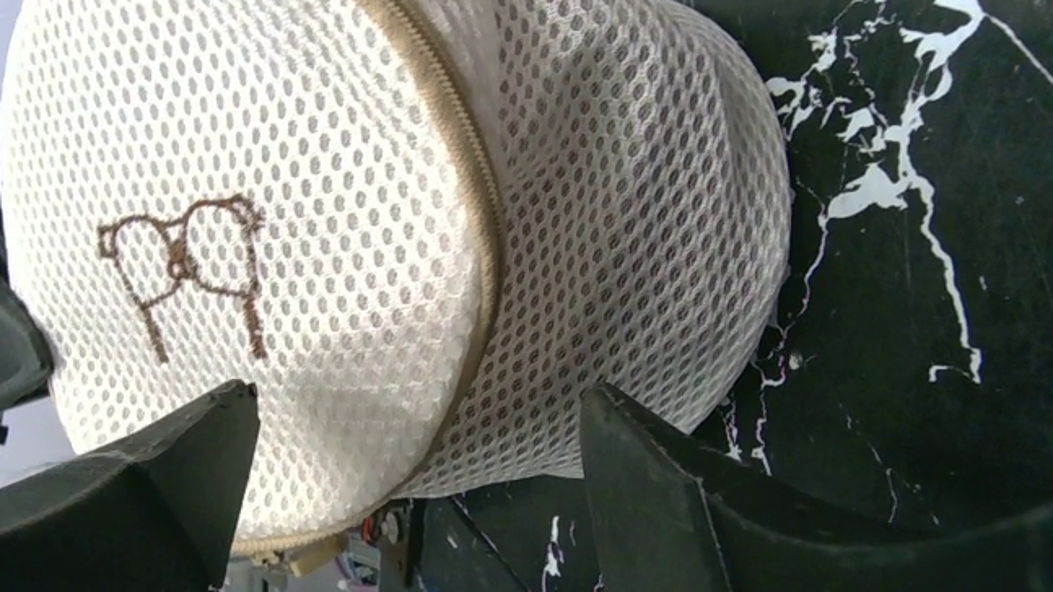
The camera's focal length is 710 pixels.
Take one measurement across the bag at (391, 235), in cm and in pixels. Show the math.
Physical span ~ 20.8 cm
Edge pixels: (7, 235), (786, 235)
Span in pixels = 786 - 7 = 779 px
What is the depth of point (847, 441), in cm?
16.9
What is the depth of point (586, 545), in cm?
26.8
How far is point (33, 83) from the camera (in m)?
0.174
